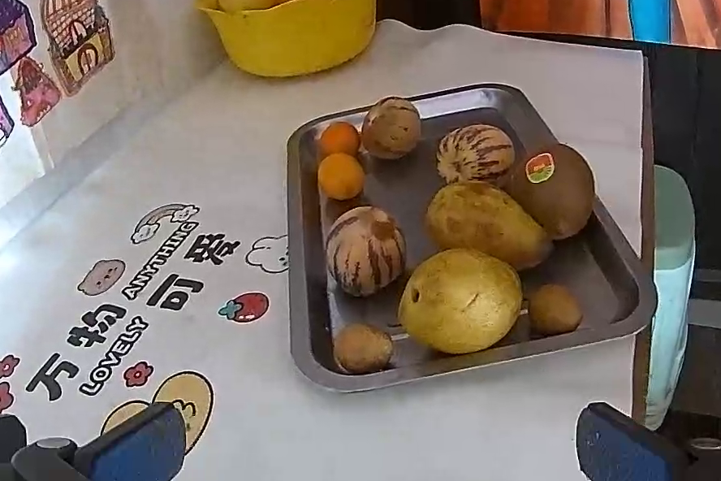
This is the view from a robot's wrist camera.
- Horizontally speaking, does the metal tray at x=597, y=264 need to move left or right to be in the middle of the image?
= left
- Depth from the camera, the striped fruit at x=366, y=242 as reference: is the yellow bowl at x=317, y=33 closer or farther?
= farther
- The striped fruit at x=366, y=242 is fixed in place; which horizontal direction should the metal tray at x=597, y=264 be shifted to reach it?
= left
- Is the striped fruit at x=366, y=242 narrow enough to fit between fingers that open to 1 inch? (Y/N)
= N
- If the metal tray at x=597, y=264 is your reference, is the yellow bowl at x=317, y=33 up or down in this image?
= up
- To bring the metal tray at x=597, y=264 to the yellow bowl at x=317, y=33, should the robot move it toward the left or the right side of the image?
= left
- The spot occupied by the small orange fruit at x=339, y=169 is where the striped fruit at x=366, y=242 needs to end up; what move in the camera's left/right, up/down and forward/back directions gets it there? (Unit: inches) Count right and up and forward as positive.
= (-0.8, +2.2, +3.5)
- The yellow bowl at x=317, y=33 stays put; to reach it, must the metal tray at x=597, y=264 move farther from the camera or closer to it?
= farther
